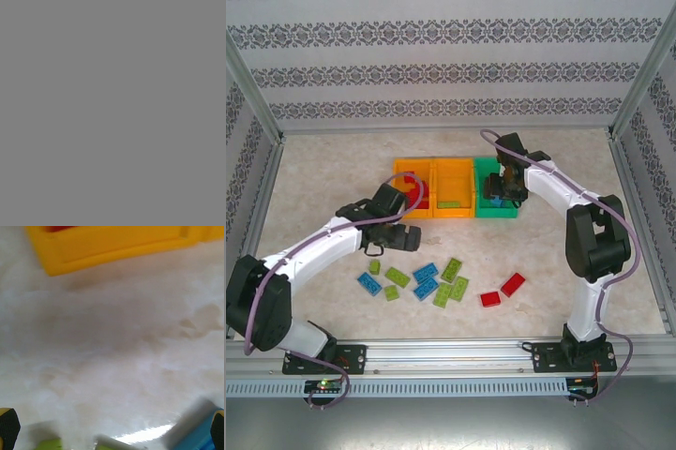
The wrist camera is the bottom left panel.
Gripper-view vertical move to the blue lego at (196, 446) = Down.
Fingers up or down in cam image for the orange bin at (116, 246) = Up.
the blue lego at (196, 446) side-to-side offset from the jaws = Right by 2.7 inches.
the orange bin at (116, 246) forward offset from the jaw tips along the tool axis = 3.5 inches.
measured depth of the blue lego at (196, 446) = 6.4 inches.
